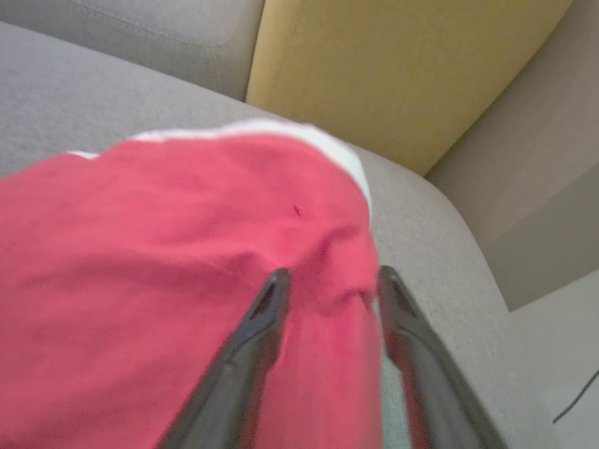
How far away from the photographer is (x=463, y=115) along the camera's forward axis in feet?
1.111

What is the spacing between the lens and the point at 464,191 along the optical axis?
0.347m

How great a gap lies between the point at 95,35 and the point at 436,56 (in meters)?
0.389

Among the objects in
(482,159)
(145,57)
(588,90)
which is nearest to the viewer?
(588,90)

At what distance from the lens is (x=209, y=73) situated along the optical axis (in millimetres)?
420

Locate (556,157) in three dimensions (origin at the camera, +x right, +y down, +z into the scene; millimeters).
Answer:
(232, -61, 256)

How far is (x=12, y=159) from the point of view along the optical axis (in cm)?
17.7

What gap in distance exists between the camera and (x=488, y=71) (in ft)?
0.984

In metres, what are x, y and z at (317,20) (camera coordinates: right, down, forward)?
(0.017, -0.189, 0.283)

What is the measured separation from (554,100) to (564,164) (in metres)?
0.069

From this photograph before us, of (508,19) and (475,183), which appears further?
(475,183)

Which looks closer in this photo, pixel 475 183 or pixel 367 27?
pixel 367 27

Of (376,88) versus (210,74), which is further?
(210,74)

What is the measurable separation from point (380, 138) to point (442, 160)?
3.65 inches

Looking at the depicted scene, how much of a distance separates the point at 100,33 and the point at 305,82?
0.260 m

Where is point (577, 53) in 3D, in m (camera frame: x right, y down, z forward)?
(0.257, -0.159, 0.255)

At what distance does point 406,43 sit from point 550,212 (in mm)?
210

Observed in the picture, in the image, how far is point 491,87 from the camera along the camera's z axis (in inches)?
12.28

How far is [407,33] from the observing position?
11.03 inches

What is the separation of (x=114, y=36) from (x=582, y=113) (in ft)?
1.655

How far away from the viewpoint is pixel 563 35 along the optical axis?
0.269 meters

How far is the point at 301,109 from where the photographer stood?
348mm

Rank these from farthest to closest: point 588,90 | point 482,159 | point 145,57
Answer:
point 145,57 → point 482,159 → point 588,90
